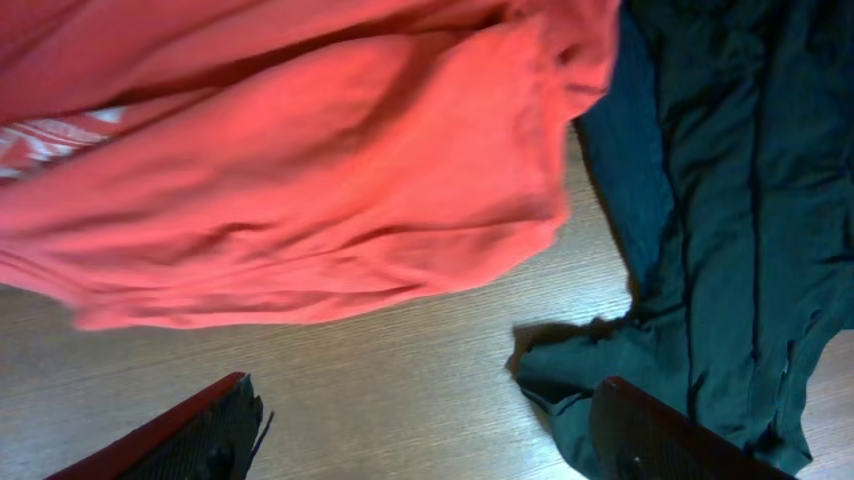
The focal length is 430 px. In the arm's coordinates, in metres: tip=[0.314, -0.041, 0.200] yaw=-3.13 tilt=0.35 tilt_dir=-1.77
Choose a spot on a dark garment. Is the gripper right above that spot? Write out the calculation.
Dark garment: pixel (618, 126)
Spot straight below the gripper: (401, 265)
Offset right in the image ≈ 0.144 m
Offset up in the image ≈ 0.094 m
Image right, in the arm's axes = (cos(yaw), sin(yaw)) = (cos(-3.13), sin(-3.13)) = (-1.000, -0.012)
Image up, in the arm's axes = (-sin(yaw), cos(yaw)) = (0.012, -1.000)
Move = offset right · image right + offset up · image up = 0.144 · (-1.000, -0.012) + 0.094 · (0.012, -1.000) = (-0.143, -0.096) m
Target = tip + move = (0.314, -0.041) + (-0.143, -0.096) = (0.171, -0.137) m
Distance to move = √((-0.143)² + (-0.096)²) = 0.172 m
Lined up (within 0.02 m)? 0.172 ≥ 0.02, so no
